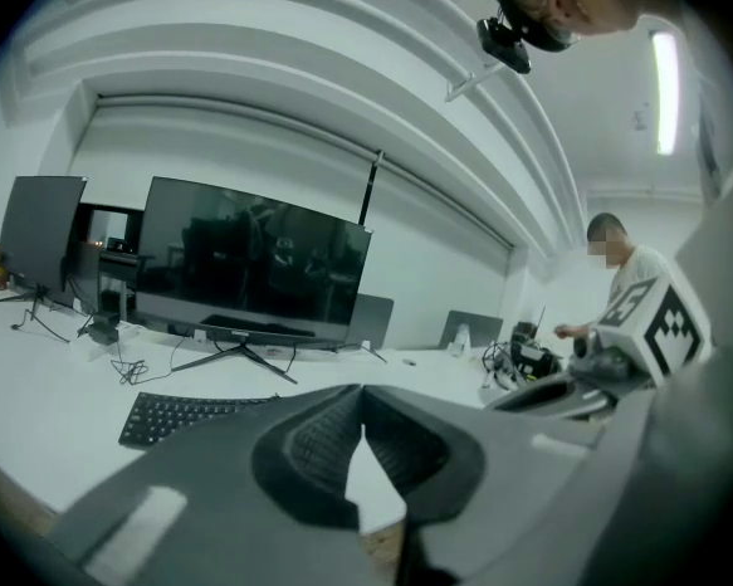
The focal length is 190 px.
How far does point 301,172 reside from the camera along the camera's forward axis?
2.634ft

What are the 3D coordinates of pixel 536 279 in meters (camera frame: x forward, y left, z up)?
(1.921, -2.116, 0.161)

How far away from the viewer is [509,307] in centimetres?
178.6

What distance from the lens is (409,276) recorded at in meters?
1.20

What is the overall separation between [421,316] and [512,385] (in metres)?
0.75

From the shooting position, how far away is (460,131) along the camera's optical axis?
820 millimetres

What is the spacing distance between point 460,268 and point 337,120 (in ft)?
4.30

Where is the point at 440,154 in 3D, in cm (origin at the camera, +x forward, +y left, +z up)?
(91.3, -43.3, 80.0)

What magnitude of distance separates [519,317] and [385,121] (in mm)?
2225

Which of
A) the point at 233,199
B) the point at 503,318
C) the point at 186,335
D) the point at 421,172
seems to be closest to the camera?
the point at 233,199

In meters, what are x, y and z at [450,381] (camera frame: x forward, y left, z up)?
(0.692, -0.340, -0.357)

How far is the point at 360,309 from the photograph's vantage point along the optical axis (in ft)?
2.46

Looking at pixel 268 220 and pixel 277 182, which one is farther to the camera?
pixel 277 182

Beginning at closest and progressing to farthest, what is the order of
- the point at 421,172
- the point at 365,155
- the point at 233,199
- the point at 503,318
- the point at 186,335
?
the point at 233,199
the point at 186,335
the point at 365,155
the point at 421,172
the point at 503,318

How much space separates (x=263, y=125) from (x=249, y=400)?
1.13 metres

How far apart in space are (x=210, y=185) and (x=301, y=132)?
2.279 feet

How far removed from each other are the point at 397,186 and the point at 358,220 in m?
0.35

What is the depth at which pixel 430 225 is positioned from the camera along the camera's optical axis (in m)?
1.22

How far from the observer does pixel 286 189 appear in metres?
0.79

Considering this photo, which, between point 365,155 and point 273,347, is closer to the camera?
point 273,347

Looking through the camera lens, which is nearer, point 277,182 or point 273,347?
point 273,347

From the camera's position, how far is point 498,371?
2.510ft

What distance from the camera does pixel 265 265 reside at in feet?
1.43
